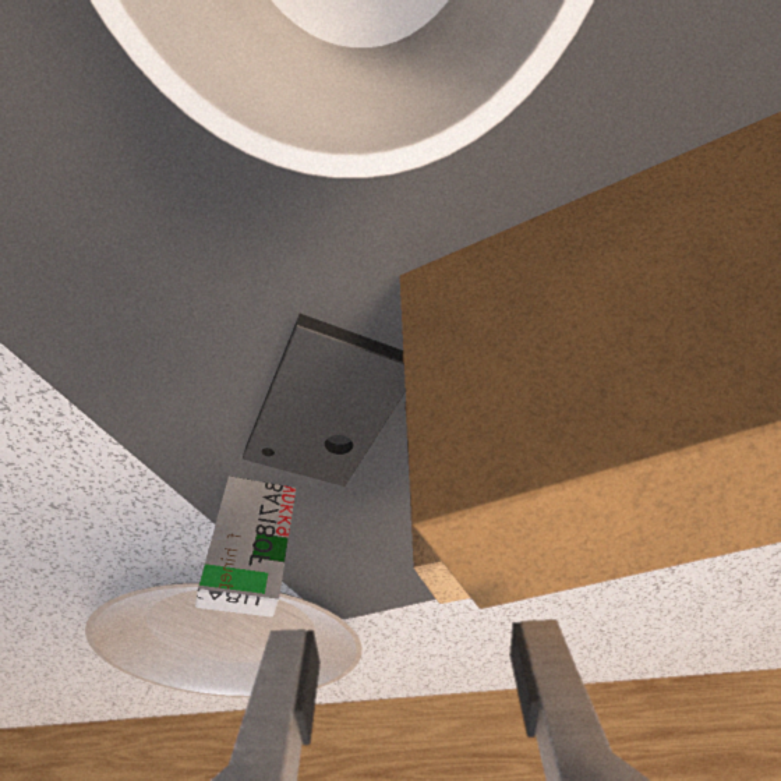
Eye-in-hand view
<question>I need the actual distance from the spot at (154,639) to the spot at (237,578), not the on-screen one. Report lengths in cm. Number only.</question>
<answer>20.2</answer>
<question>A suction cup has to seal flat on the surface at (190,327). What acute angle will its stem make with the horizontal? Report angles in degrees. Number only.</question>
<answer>90</answer>
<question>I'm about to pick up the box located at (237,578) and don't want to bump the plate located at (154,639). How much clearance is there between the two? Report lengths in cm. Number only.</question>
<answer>5.9</answer>
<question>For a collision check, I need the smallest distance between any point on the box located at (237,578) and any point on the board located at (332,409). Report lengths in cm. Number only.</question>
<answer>1.9</answer>
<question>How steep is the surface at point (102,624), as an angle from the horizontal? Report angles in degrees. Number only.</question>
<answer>30</answer>
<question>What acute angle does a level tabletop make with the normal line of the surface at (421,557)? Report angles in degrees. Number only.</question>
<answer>0</answer>
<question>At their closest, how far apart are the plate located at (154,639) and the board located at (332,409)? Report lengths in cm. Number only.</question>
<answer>9.4</answer>
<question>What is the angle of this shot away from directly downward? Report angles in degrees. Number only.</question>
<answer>42</answer>
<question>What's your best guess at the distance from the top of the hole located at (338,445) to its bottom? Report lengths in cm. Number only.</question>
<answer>0.6</answer>
